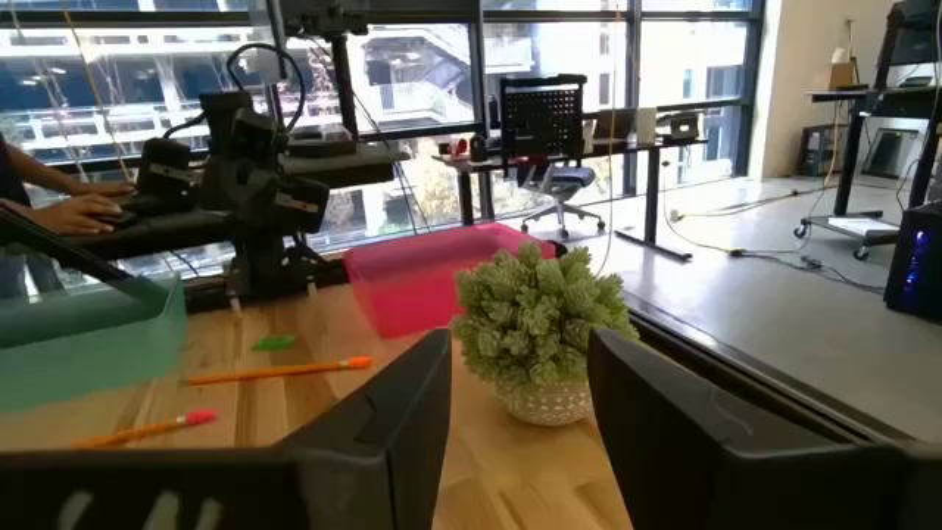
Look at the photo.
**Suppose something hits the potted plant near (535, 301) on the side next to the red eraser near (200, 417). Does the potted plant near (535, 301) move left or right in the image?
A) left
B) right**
B) right

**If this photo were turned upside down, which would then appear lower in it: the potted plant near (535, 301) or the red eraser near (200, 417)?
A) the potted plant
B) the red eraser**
A) the potted plant

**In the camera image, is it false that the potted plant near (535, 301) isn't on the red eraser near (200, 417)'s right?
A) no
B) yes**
B) yes

